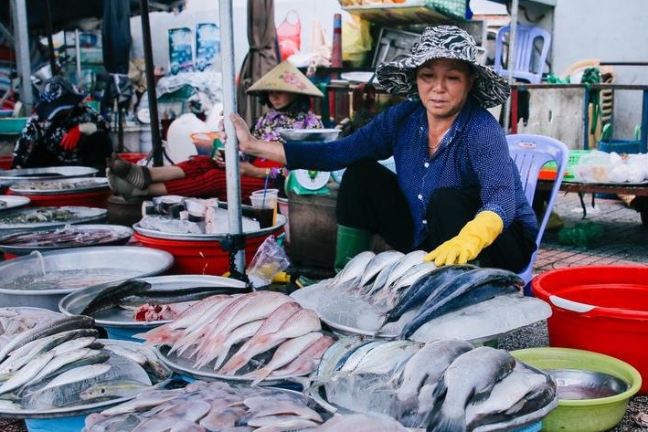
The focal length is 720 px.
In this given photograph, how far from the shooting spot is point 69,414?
2.40 meters

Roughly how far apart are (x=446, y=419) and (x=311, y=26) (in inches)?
560

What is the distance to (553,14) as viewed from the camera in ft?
31.3

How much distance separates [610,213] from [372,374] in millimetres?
6777

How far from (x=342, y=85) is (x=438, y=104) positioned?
4467 mm

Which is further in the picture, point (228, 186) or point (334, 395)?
point (228, 186)

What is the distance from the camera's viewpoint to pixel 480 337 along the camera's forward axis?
267 cm

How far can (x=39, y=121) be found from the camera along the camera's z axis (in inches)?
318

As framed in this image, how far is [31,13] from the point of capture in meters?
14.5

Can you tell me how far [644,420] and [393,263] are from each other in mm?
1232

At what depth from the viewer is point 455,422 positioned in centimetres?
207

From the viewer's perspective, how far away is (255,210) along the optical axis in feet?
17.5

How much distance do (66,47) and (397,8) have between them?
10.2 m

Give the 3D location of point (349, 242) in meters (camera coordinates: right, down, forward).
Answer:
(0.16, 0.16, 4.33)

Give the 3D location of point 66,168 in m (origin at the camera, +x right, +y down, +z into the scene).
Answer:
(-2.63, -0.48, 7.49)

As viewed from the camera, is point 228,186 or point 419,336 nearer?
point 419,336

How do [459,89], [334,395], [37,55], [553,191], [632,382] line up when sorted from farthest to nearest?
[37,55] → [553,191] → [459,89] → [632,382] → [334,395]

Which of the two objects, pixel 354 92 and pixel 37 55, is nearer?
pixel 354 92

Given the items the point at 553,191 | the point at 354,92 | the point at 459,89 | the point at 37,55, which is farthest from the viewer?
the point at 37,55

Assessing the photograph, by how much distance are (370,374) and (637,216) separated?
6.66m

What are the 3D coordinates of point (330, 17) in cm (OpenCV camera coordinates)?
(15, -411, 1518)

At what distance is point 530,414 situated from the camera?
2180 millimetres

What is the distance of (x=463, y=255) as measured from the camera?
3.15 metres
